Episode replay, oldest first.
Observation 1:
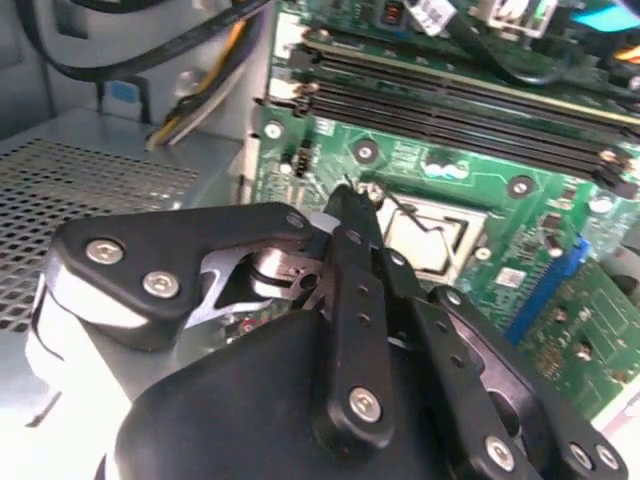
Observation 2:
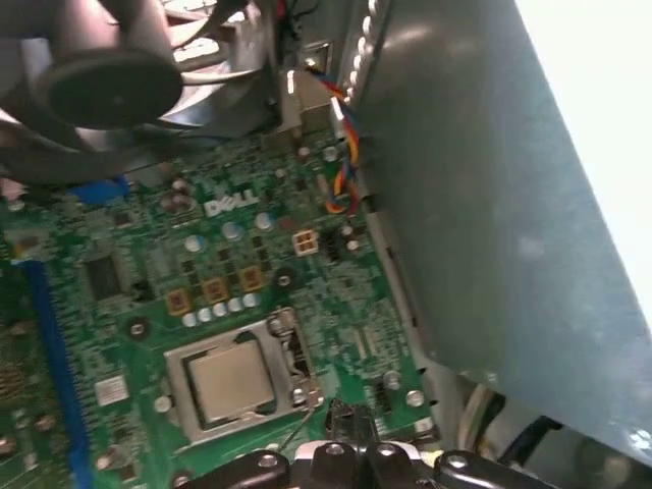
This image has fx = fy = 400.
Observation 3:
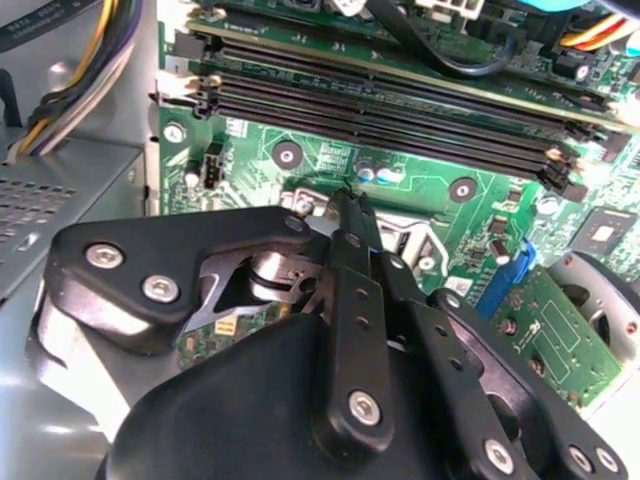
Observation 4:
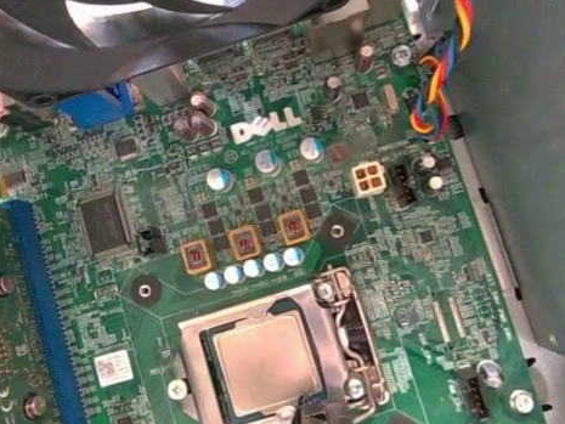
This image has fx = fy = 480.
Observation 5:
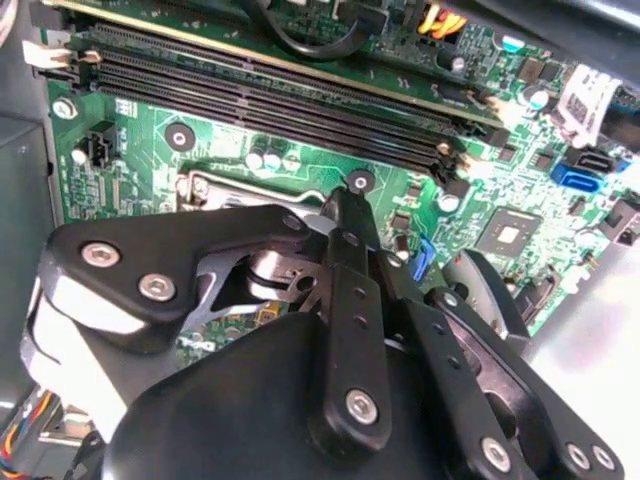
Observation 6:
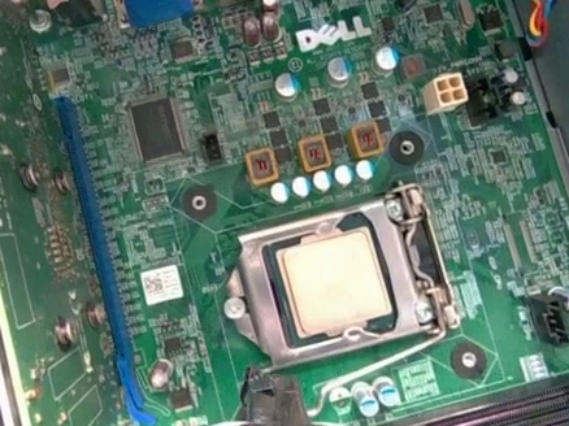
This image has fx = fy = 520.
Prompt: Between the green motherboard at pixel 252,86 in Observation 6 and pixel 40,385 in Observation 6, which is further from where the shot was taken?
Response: the green motherboard at pixel 252,86 in Observation 6

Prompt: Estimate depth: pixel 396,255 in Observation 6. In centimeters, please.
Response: around 17.9 centimeters

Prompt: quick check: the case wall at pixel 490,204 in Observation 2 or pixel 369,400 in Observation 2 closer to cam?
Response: the case wall at pixel 490,204 in Observation 2

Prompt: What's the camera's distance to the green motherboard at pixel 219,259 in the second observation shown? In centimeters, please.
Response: around 20.4 centimeters

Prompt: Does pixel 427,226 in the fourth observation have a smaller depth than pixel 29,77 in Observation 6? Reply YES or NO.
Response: NO

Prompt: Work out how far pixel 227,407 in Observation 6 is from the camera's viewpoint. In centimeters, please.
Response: around 17.9 centimeters

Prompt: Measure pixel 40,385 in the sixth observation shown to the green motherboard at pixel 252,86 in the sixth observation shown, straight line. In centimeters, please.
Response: around 11.8 centimeters

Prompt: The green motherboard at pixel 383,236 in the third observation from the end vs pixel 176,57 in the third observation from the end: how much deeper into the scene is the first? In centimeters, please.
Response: around 4.3 centimeters

